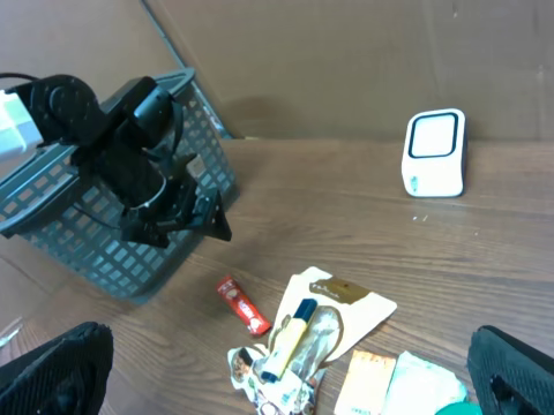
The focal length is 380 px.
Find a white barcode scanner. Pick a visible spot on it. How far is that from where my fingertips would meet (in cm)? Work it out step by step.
Where the fingertips would meet: at (291, 343), depth ≈ 9.5 cm
White barcode scanner: at (432, 166), depth ≈ 56.4 cm
Forward = object depth − fingertip depth = 56.4 − 9.5 = 46.9 cm
Right of the fingertips ≈ 21.2 cm
Down from the fingertips ≈ -9.4 cm
Distance = √(forward² + right² + down²) = √(46.9² + 21.2² + (-9.4)²) = 52.3 cm
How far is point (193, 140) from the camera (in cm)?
71.2
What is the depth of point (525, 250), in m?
0.468
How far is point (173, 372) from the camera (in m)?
0.563
